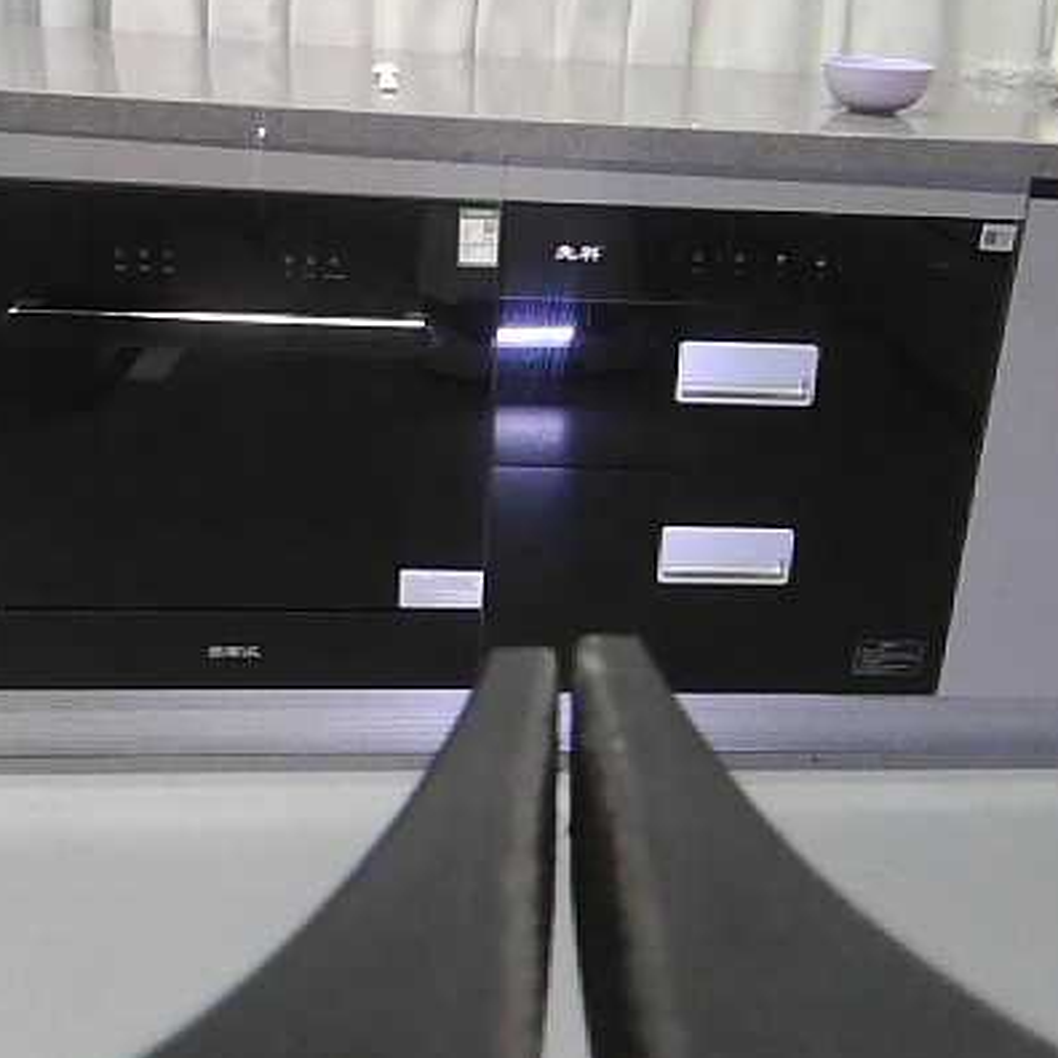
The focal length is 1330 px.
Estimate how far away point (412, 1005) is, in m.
0.066
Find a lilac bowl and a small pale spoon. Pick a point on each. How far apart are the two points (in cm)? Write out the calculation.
Lilac bowl: pixel (880, 81), depth ≈ 154.6 cm
Small pale spoon: pixel (386, 73), depth ≈ 161.3 cm
Difference across the image ≈ 58.1 cm
Depth difference = 161.3 − 154.6 = 6.7 cm
Total distance = √(difference across the image² + depth difference²) = √(58.1² + 6.7²) = 58.5 cm
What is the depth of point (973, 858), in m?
1.566
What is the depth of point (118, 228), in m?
1.402
